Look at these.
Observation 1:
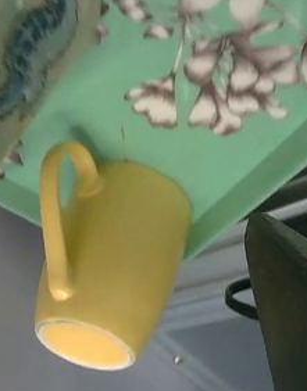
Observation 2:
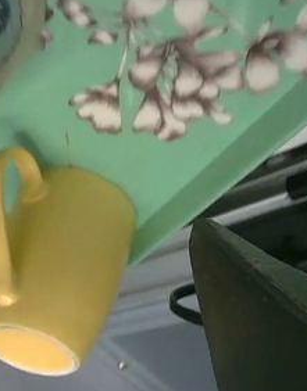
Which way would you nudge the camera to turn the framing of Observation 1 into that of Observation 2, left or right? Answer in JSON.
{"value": "right"}
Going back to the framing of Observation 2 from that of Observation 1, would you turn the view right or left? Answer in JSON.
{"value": "right"}
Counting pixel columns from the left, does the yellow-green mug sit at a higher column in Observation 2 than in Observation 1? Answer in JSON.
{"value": "no"}
